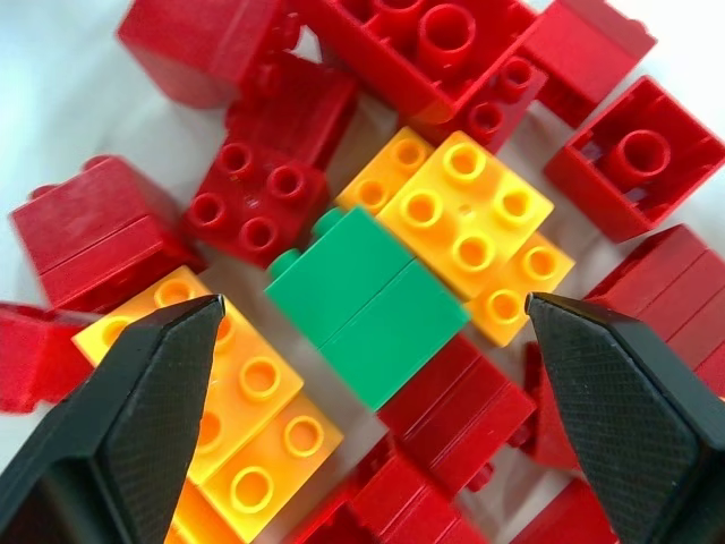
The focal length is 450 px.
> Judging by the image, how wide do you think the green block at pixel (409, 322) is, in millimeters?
18 mm
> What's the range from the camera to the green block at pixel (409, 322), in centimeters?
10.4 cm
